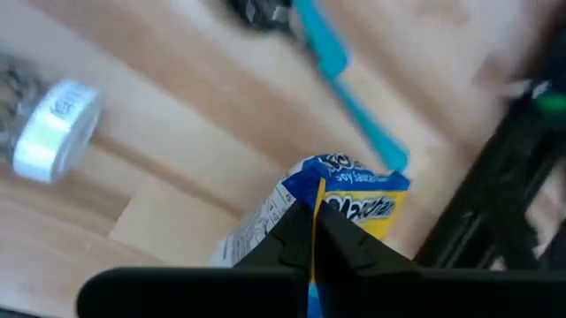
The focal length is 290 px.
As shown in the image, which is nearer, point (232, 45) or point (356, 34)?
point (232, 45)

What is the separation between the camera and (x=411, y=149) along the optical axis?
0.232 metres

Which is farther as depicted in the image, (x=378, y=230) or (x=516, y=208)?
(x=516, y=208)

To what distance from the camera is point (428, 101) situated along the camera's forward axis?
22.7 centimetres

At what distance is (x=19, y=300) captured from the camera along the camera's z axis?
0.154 meters

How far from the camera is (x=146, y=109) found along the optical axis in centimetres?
15.5

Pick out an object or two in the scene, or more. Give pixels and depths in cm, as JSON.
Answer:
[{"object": "packet", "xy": [364, 193], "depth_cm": 12.4}, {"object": "silver lid", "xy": [49, 128], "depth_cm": 10.7}]

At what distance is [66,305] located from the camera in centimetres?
16.3

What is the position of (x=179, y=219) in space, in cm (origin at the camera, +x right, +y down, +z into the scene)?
(-6.3, 3.6, 17.6)

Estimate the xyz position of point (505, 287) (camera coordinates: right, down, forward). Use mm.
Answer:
(28, 16, 35)

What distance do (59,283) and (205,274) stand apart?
0.583 feet

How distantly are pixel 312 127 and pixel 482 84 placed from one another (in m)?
0.164

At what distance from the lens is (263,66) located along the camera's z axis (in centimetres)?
17.3

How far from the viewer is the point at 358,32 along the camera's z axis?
0.627 feet

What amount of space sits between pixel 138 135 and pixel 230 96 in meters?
0.055

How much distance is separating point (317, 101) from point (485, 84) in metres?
0.163

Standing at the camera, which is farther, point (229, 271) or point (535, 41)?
point (535, 41)

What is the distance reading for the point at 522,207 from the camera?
0.754 ft
